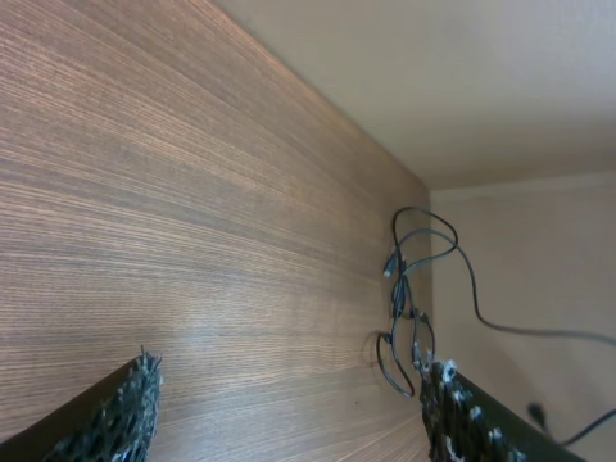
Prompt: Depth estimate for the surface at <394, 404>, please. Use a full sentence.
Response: From where the picture was taken, the surface at <394, 404> is about 0.748 m away.

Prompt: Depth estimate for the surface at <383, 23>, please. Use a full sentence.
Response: From where the picture was taken, the surface at <383, 23> is about 0.456 m away.

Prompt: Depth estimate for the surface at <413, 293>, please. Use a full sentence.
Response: From where the picture was taken, the surface at <413, 293> is about 0.878 m away.

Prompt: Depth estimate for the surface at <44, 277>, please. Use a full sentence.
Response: From where the picture was taken, the surface at <44, 277> is about 0.266 m away.

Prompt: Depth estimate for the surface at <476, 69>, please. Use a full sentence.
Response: From where the picture was taken, the surface at <476, 69> is about 0.539 m away.

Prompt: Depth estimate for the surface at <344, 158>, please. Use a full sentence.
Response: From where the picture was taken, the surface at <344, 158> is about 0.647 m away.

